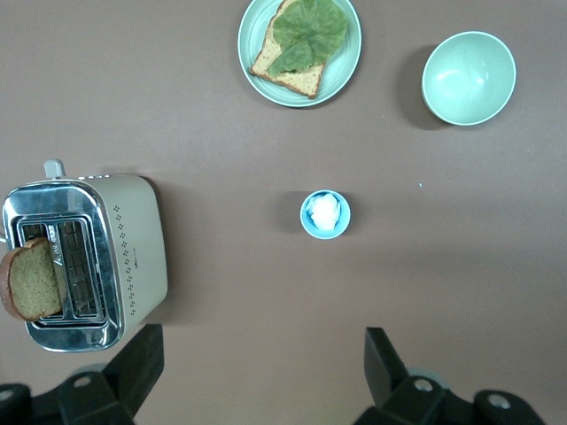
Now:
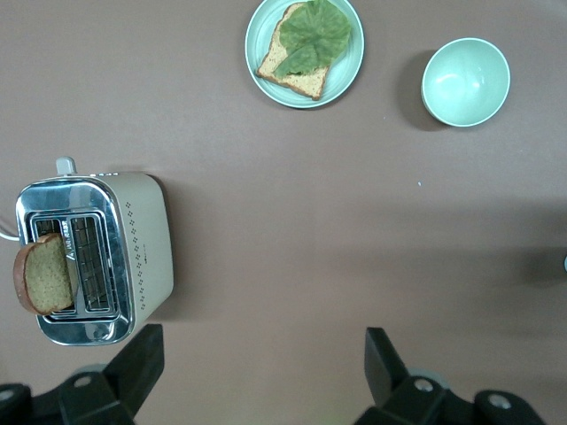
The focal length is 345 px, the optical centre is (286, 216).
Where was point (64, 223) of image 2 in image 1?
[50, 228]
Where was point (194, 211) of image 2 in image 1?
[188, 213]
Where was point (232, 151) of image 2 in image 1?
[226, 152]
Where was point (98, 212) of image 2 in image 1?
[85, 217]
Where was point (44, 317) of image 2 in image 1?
[33, 323]
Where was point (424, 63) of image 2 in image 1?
[425, 58]
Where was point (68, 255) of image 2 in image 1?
[55, 260]
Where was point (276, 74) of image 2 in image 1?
[270, 72]
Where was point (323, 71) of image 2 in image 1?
[319, 68]
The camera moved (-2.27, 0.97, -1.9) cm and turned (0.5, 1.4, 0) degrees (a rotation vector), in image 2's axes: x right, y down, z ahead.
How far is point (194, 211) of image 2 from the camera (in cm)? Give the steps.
Match in image 1: (188, 213)
Lens distortion: small
Without the rotation = (188, 213) rotated by (-0.5, -1.4, 0) degrees = (179, 216)
Disparity in x = 179 − 194 = -15 px
Pixels from centre = 179 − 286 = -107 px
Depth = (focal length × move right − pixels from centre × move ahead) / disparity = (345 × (-2.27) − (-107) × (-1.9)) / (-15) = (-783.15 − 203.3) / (-15) = -986.45 / (-15) = 65.8 cm
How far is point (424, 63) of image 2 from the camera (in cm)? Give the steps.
Match in image 1: (425, 58)
Lens distortion: small
Without the rotation = (425, 58) rotated by (-0.5, -1.4, 0) degrees = (415, 63)
Disparity in x = 415 − 424 = -9 px, too small to triangulate
Depth by eye ≈ 58.5 cm
